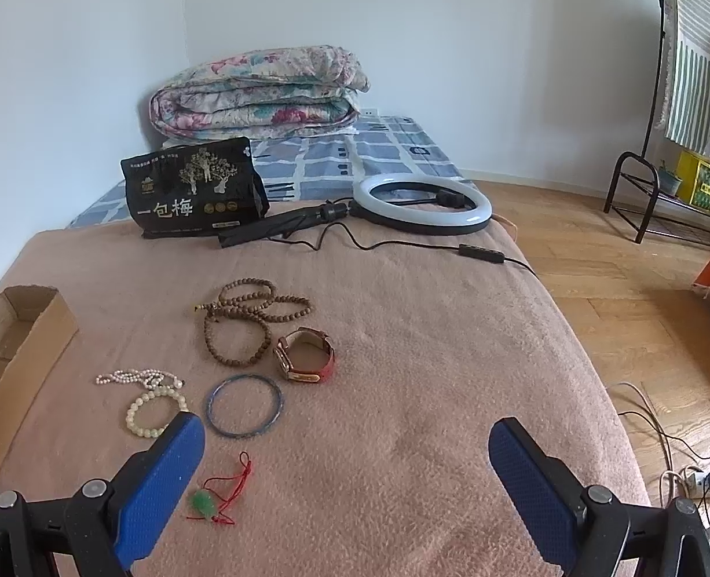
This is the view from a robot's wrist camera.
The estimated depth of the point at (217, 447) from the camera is 261 mm.
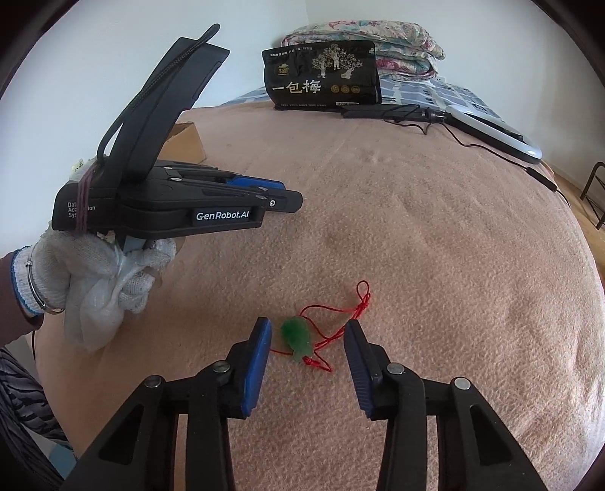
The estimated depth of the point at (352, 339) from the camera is 99 mm.
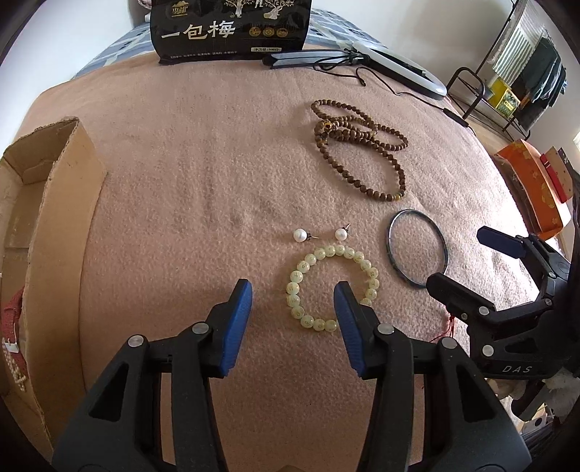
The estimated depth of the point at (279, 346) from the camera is 119 mm.
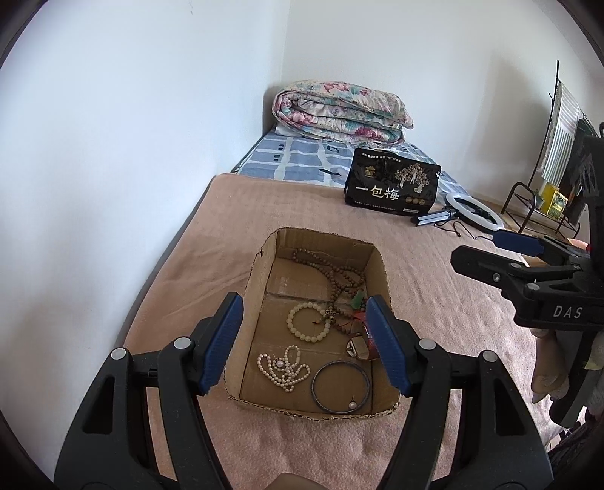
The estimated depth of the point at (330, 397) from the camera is 221 mm.
